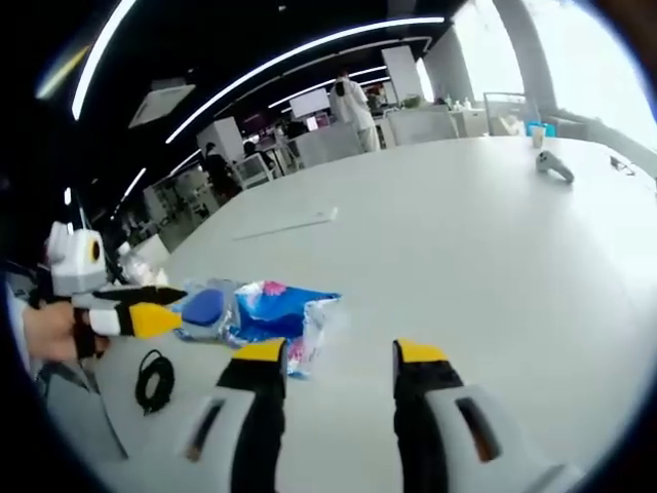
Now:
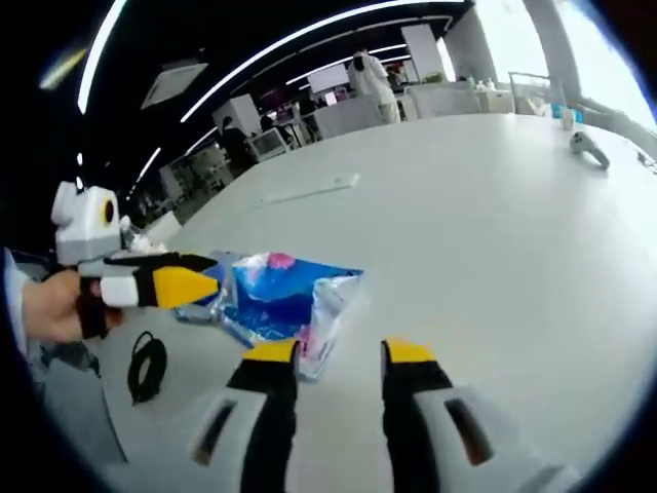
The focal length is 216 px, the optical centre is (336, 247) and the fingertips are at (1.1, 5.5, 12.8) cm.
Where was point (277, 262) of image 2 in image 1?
[271, 289]
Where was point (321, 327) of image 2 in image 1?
[311, 338]
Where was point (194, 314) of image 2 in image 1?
[199, 333]
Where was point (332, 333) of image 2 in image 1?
[319, 343]
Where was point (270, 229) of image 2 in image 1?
[259, 259]
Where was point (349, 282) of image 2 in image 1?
[330, 304]
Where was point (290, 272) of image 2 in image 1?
[282, 297]
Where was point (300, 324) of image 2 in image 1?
[294, 336]
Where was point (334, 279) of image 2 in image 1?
[319, 302]
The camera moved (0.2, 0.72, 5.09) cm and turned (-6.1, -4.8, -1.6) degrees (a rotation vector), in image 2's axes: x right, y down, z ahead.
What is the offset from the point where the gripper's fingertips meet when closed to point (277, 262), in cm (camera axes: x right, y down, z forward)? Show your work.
Same point in image 1: (271, 289)
Lens distortion: too large to triangulate
Depth ≈ 24.0 cm
Right of the camera ≈ -6.7 cm
Down from the camera ≈ 1.8 cm
Offset = (right, down, depth) - fingertips = (-6.7, 1.8, 24.0) - (1.1, 5.5, 12.8) = (-7.8, -3.7, 11.2) cm
Between the fingers? no
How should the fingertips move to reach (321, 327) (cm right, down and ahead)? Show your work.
Same point in image 1: (311, 338)
Lens distortion: too large to triangulate
Depth ≈ 15.2 cm
Right of the camera ≈ -1.1 cm
Down from the camera ≈ 5.9 cm
Offset = (right, down, depth) - fingertips = (-1.1, 5.9, 15.2) - (1.1, 5.5, 12.8) = (-2.2, 0.4, 2.4) cm
Between the fingers? no
